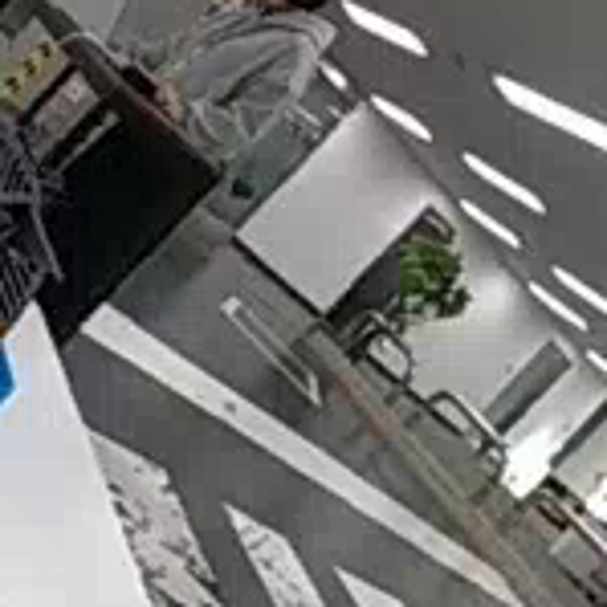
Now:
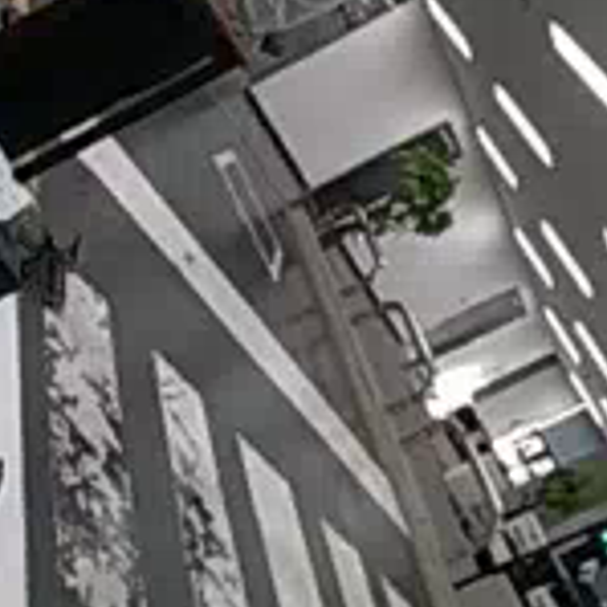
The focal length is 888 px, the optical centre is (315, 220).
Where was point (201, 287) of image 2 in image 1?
[250, 431]
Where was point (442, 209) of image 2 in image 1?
[456, 287]
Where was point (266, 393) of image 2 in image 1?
[348, 517]
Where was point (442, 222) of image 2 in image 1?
[459, 300]
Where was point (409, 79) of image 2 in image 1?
[380, 178]
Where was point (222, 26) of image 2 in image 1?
[191, 152]
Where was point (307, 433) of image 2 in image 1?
[402, 548]
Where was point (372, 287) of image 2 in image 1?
[412, 387]
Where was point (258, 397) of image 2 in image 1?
[341, 523]
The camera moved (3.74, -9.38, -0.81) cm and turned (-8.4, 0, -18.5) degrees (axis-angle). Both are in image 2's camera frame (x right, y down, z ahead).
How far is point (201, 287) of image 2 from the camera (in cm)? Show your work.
Match in image 1: (250, 431)
Lens distortion: small
Corrected for the turn = (250, 431) rotated by (8.4, 0, 18.5) degrees = (210, 269)
Parallax in y = 269 - 287 = -18 px
Pixels from centre = 269 - 220 = 49 px
Depth = (focal length * move down - pixels from centre * move ahead) / parallax = (888 * (-9.38) - 49 * (-0.81)) / (-18) = (-8329.44 - (-39.69)) / (-18) = -8289.75 / (-18) = 460.5 cm
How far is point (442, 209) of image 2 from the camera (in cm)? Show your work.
Match in image 1: (456, 287)
Lens distortion: small
Corrected for the turn = (456, 287) rotated by (8.4, 0, 18.5) degrees = (448, 200)
Parallax in y = 200 - 209 = -9 px, too small to triangulate
Estimated depth ≈ 894.6 cm
